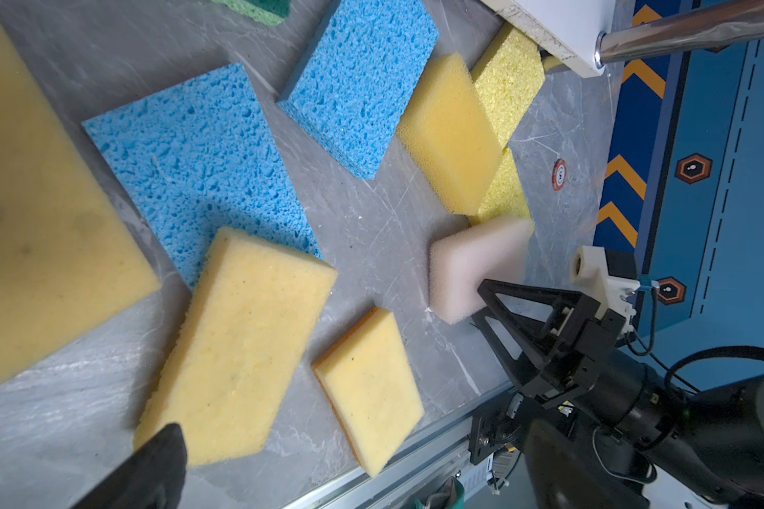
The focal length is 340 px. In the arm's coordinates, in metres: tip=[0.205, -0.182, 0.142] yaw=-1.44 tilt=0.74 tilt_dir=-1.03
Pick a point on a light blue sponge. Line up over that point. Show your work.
Light blue sponge: pixel (196, 168)
Spot straight below the gripper: (223, 328)
Offset right in the picture ~ -0.001 m
Offset up in the picture ~ 0.071 m
Picture right, in the arm's axes = (cos(yaw), sin(yaw)) = (cos(-1.44), sin(-1.44)) = (0.130, -0.991)
Picture up, in the arm's axes = (-sin(yaw), cos(yaw)) = (0.991, 0.130)
Move = offset right * picture right + offset up * picture up = -0.001 * (0.130, -0.991) + 0.071 * (0.991, 0.130) = (0.070, 0.010) m
New position = tip + move = (0.205, -0.182) + (0.070, 0.010) = (0.275, -0.172) m
Distance to move = sqrt(0.070**2 + 0.010**2) = 0.071 m
Lined up before moving (within 0.02 m)? 0.071 >= 0.02, so no
